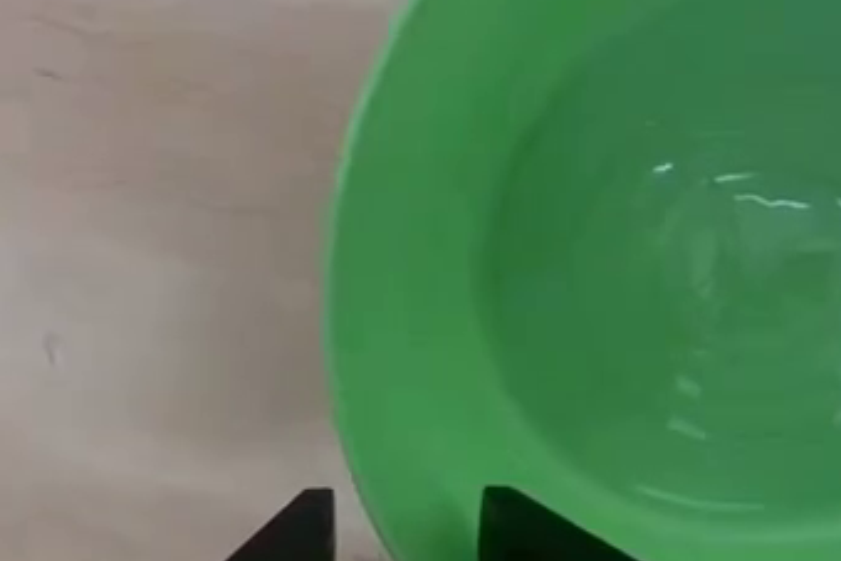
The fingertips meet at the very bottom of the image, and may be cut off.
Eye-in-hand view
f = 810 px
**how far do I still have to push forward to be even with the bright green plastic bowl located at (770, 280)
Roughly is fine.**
approx. 3 centimeters

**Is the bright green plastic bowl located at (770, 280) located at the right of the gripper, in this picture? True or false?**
true

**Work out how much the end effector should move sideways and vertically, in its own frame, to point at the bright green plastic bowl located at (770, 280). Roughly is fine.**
5 centimeters right and 3 centimeters up

